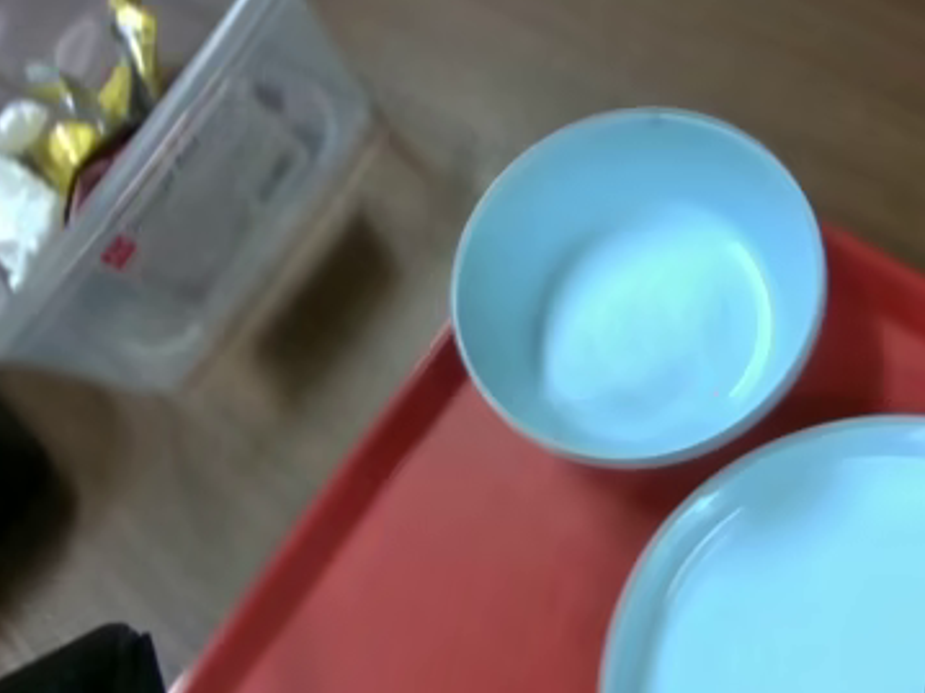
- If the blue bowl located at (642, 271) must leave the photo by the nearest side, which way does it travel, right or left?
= right
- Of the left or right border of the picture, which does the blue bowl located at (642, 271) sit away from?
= left
